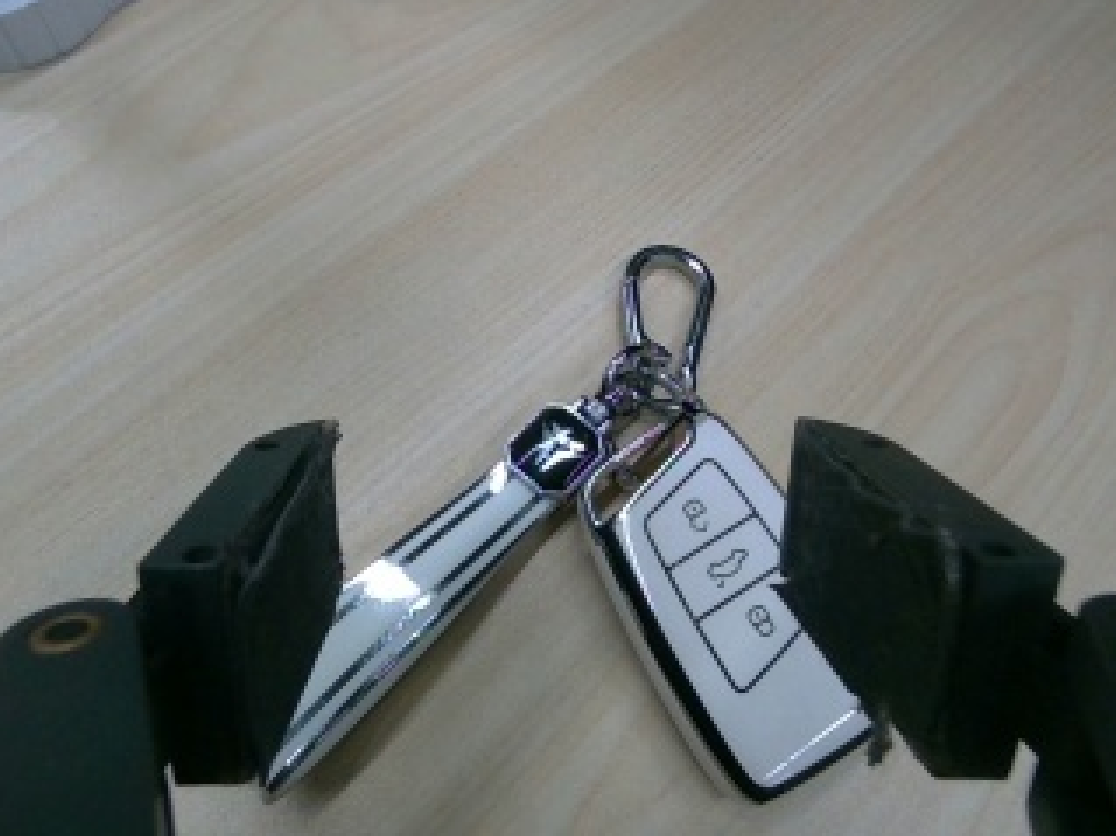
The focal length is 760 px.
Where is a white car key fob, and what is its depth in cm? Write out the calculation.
Position in the image: (732, 617)
Endpoints: (660, 469), (806, 776)
Size in pixels = √((806 − 660)² + (776 − 469)²) = 340 px
Actual size ≈ 5.8 cm
Distance from the camera = focal length × actual size ÷ size in pixels = 760 × 5.8 ÷ 340 = 13.0 cm
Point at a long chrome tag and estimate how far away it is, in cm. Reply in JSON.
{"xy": [439, 582], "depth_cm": 13.7}
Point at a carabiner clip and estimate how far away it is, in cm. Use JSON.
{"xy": [669, 313], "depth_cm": 18.2}
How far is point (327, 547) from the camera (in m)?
0.094
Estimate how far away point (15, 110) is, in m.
0.198
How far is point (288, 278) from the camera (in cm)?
18.0
